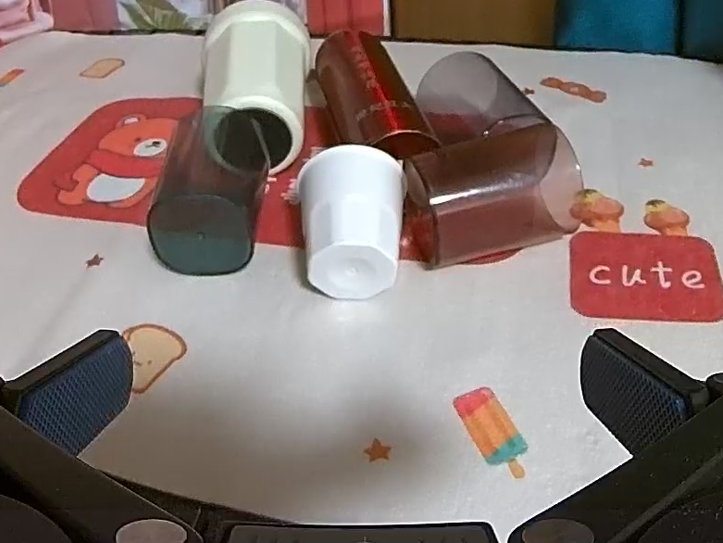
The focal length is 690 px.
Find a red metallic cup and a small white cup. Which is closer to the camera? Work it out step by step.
Red metallic cup: pixel (371, 99), depth: about 46.1 cm
Small white cup: pixel (348, 220), depth: about 35.8 cm
Compare the depths: 35.8 < 46.1
Answer: small white cup
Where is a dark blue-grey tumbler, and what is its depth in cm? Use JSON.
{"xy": [209, 206], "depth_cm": 37.4}
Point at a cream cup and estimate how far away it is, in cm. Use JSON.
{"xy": [255, 90], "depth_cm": 45.3}
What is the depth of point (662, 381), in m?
0.097
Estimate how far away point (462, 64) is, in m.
0.489
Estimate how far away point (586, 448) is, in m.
0.285
